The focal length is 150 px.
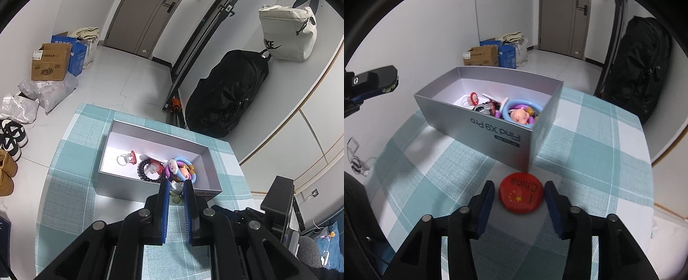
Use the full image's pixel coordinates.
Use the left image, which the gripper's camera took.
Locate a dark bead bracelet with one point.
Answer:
[142, 174]

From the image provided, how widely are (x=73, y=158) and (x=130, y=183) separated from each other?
0.373 feet

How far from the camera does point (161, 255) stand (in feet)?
0.511

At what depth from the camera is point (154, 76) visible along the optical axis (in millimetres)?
1699

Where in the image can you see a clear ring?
(121,159)

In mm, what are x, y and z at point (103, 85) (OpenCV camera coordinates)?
(-592, -479, 1111)

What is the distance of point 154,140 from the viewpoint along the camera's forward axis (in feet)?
0.816

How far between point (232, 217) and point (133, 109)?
1.008m

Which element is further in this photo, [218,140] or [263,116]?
[263,116]

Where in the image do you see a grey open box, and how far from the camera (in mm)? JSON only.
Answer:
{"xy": [118, 184], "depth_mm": 162}

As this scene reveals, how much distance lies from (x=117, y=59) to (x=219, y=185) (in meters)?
1.949

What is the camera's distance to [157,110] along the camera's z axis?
3.924ft

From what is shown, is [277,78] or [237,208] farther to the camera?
[277,78]

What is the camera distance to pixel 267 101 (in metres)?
0.468

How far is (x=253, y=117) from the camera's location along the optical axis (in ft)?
1.724

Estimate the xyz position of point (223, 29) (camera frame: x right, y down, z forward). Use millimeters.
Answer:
(419, -920, 908)

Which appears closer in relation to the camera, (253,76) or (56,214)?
(56,214)

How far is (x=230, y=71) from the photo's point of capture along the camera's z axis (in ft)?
1.635

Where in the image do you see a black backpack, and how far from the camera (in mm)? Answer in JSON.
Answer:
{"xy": [225, 95], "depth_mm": 508}

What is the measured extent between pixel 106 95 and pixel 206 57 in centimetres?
85.9

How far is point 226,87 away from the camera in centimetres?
49.7
